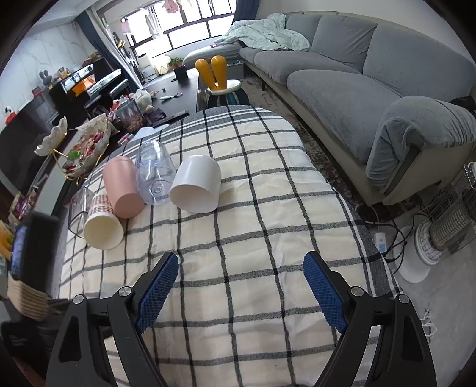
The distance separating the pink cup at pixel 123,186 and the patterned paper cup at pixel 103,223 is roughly 70 mm.
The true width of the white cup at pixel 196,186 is 61 mm.
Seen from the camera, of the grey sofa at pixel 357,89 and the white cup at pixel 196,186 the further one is the grey sofa.
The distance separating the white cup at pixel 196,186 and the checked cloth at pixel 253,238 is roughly 95 mm.
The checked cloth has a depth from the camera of 230 mm.
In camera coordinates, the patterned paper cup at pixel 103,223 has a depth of 228 mm.
